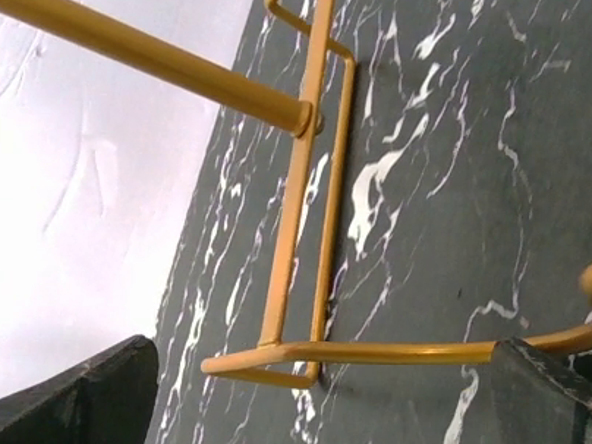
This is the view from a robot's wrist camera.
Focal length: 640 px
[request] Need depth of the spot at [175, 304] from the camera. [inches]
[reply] 18 inches
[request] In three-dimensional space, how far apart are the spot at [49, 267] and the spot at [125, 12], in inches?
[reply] 8 inches
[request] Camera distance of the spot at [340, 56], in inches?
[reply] 12 inches
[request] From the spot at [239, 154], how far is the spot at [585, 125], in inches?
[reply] 11 inches
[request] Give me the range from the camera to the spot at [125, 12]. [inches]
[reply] 19 inches
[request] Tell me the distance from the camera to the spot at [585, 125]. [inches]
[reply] 6 inches
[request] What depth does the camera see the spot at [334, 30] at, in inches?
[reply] 13 inches
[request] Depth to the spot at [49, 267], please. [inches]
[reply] 19 inches
